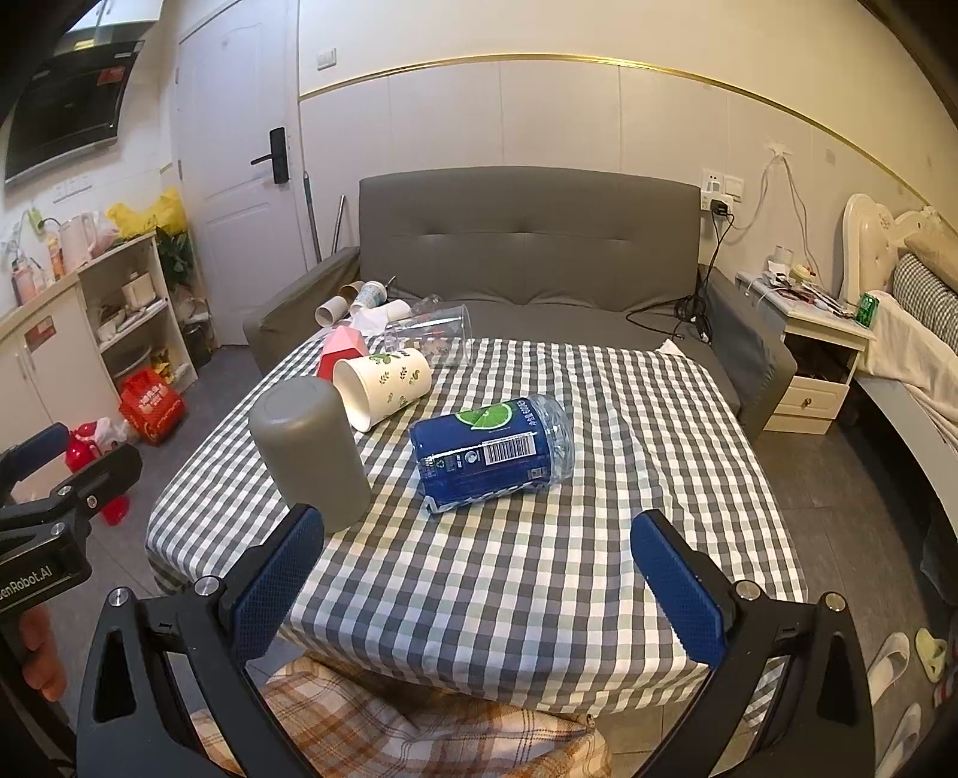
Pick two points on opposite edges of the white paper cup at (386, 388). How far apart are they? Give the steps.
Physical size ≈ 5.8 cm
Opposite edges: (372, 354), (396, 410)
Apparent size = sqrt((396 - 372)^2 + (410 - 354)^2) = 61 px
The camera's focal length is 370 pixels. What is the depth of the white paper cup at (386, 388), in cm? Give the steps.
Depth = focal length * physical size / apparent size = 370 * 5.8 / 61 = 35.2 cm
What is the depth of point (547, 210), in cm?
103.0
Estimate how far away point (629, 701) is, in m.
0.18
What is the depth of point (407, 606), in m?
0.20
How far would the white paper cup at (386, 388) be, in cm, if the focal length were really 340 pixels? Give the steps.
Depth = focal length * physical size / apparent size = 340 * 5.8 / 61 = 32.3 cm
